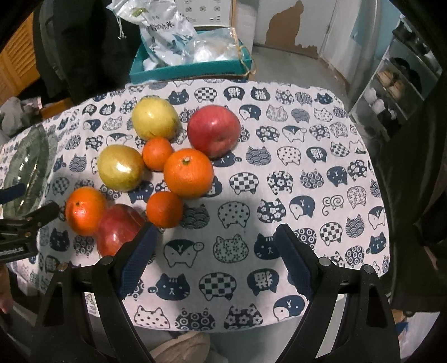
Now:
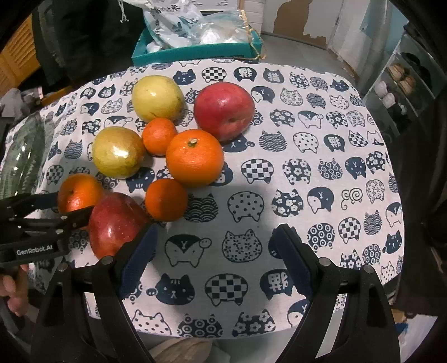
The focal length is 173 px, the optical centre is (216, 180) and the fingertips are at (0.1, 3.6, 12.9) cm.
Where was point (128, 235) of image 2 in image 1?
[129, 238]
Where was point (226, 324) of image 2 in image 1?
[218, 316]
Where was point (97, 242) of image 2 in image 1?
[104, 247]
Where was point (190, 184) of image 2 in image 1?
[184, 196]
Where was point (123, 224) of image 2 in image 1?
[126, 230]
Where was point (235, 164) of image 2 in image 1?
[224, 178]
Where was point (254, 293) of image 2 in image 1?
[242, 290]
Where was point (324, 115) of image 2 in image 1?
[308, 129]
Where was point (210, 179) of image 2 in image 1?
[202, 191]
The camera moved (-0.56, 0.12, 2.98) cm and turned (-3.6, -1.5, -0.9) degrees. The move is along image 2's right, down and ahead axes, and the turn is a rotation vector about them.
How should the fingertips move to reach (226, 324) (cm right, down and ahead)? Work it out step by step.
Same point in image 1: (218, 316)
Lens distortion: too large to triangulate
Depth by eye ≈ 11.9 cm
Right of the camera ≈ 0.9 cm
Down from the camera ≈ 13.3 cm
From the fingertips = (right, down, depth) - fingertips = (0.9, 13.3, 11.9) - (0.1, 3.6, 12.9) = (0.8, 9.7, -1.0) cm
Is that point where the fingertips would close? no
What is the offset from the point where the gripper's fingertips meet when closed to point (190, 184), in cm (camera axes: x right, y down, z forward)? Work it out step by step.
Same point in image 1: (184, 196)
Lens distortion: small
Corrected for the turn = (184, 196) rotated by (3.6, 1.5, 0.9) degrees = (189, 185)
Shift in x = 189 - 190 = -1 px, too small to triangulate
Depth by eye ≈ 17.6 cm
Right of the camera = (x - centre x) * depth / focal length = (190 - 216) * 17.6 / 173 = -2.6 cm
Down from the camera = (y - centre y) * depth / focal length = (184 - 180) * 17.6 / 173 = 0.4 cm
From the fingertips = (right, down, depth) - fingertips = (-2.6, 0.4, 17.6) - (0.1, 3.6, 12.9) = (-2.7, -3.2, 4.7) cm
Is that point where the fingertips would close? no
